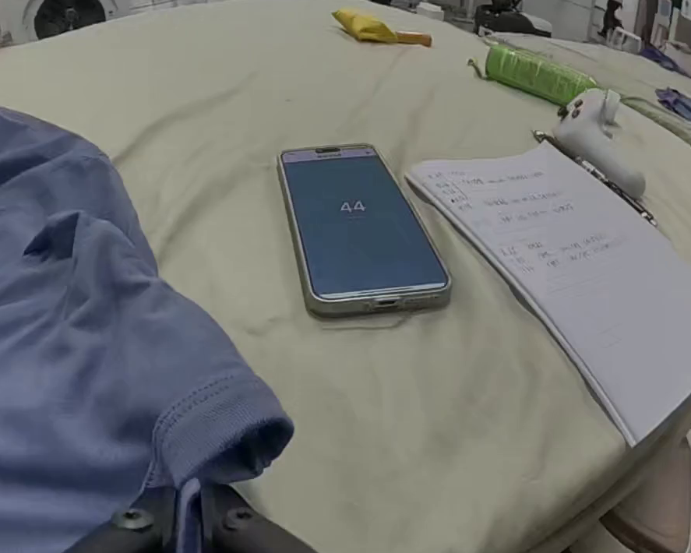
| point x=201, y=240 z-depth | 23.9cm |
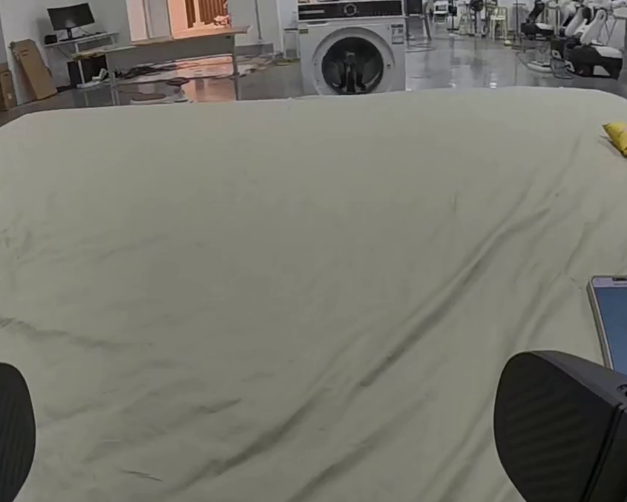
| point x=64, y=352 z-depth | 35.1cm |
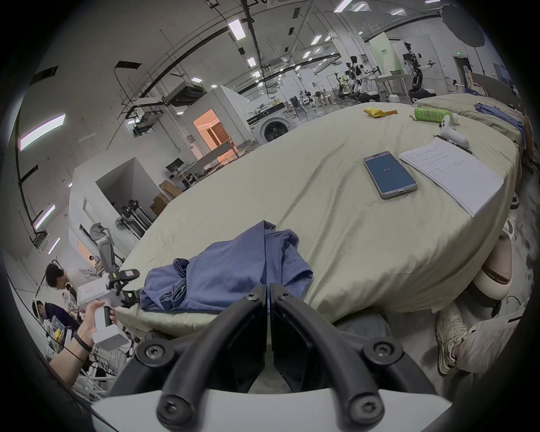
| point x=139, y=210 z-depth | 365.6cm |
